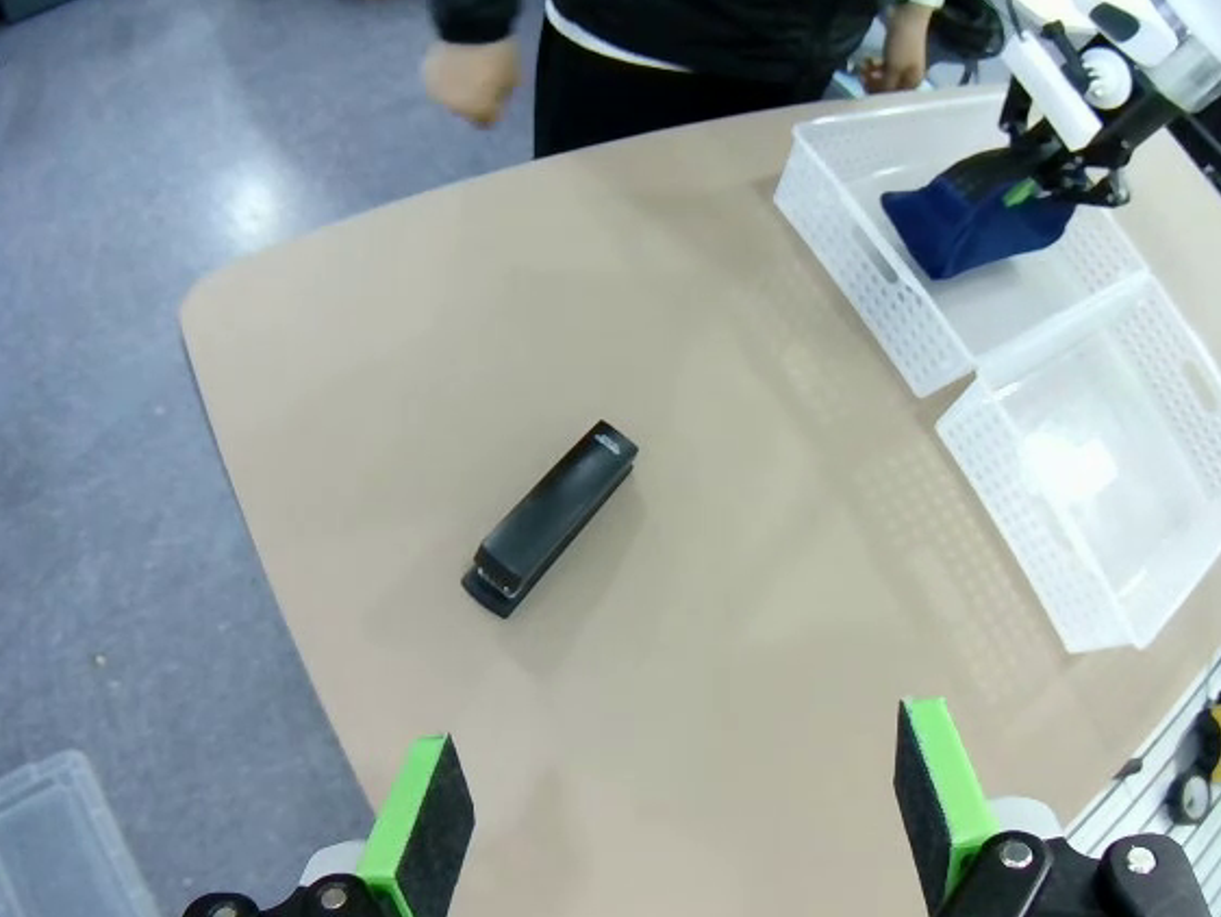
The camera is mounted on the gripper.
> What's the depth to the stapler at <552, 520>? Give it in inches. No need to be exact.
16 inches.
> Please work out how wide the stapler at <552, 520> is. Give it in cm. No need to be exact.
3 centimetres.
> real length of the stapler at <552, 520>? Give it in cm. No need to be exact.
12 centimetres.
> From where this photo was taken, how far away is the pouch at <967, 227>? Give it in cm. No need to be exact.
49 centimetres.
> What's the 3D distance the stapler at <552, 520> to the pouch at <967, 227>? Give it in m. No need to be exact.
0.37 metres.
